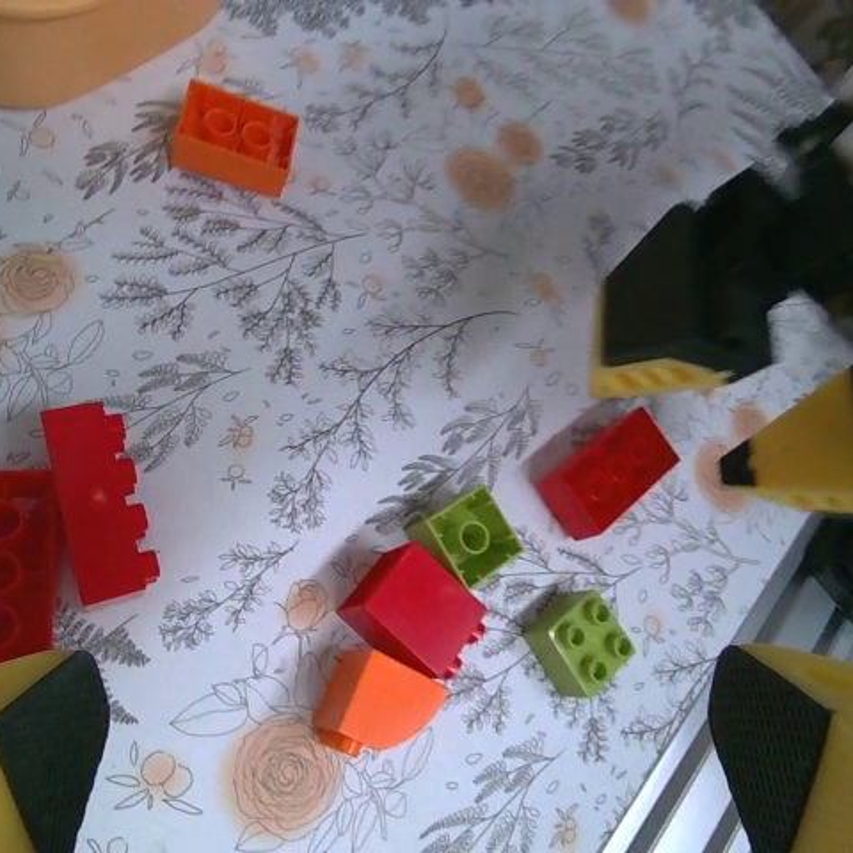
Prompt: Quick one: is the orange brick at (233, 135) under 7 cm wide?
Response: yep

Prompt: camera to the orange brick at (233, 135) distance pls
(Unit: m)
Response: approx. 0.291 m

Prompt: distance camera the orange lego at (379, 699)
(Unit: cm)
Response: approx. 23.0 cm

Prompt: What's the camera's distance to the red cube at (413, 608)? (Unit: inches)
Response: approx. 9.6 in

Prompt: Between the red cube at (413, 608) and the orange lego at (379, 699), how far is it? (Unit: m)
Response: approx. 0.032 m

